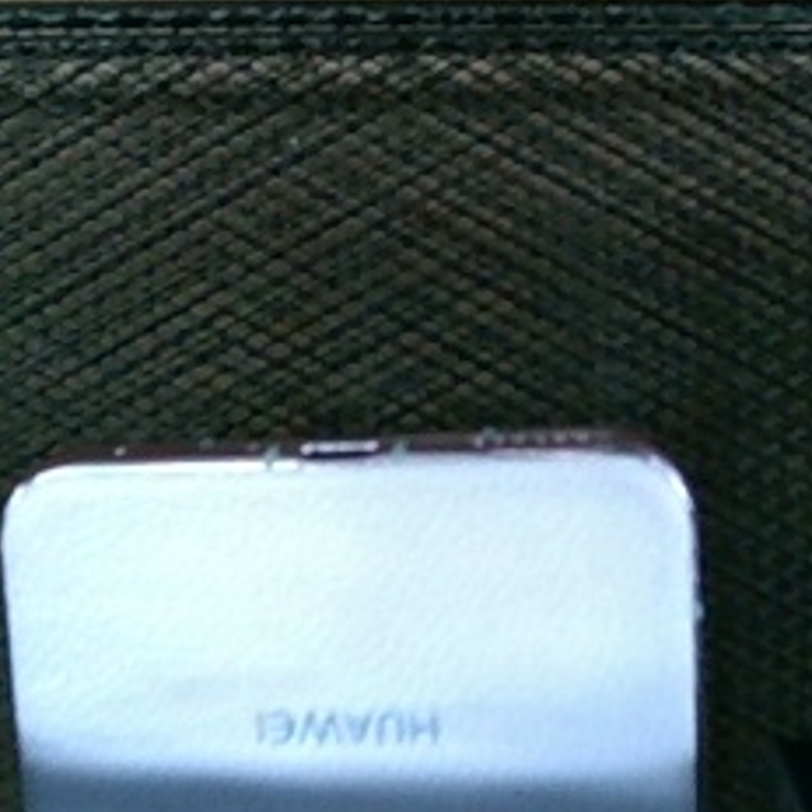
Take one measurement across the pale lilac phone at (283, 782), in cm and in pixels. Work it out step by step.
True size ≈ 7.0 cm
Opposite edges: (23, 787), (698, 775)
Size in the image = sqrt((698 - 23)^2 + (787 - 775)^2) = 675 px
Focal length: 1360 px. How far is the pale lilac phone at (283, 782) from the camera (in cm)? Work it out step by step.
Distance = focal length * true size / size in the image = 1360 * 7.0 / 675 = 14.1 cm
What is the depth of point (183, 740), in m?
0.14
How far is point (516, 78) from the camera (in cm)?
21.9
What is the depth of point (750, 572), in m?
0.23
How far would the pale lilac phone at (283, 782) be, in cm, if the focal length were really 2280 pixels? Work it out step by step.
Distance = focal length * true size / size in the image = 2280 * 7.0 / 675 = 23.6 cm
